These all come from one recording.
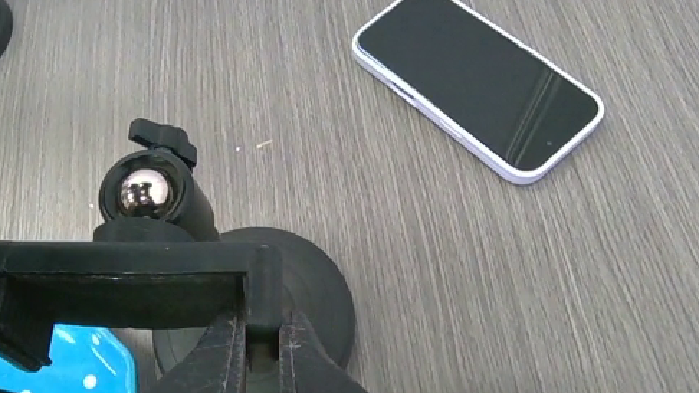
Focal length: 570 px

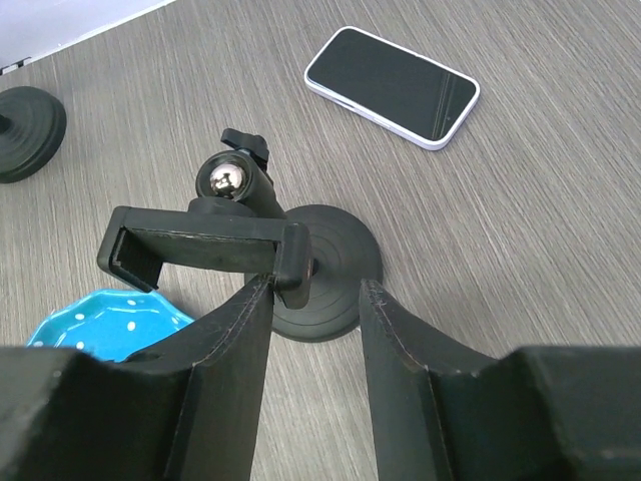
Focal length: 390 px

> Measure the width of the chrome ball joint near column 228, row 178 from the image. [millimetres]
15mm
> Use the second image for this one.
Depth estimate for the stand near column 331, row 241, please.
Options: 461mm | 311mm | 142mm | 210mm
311mm
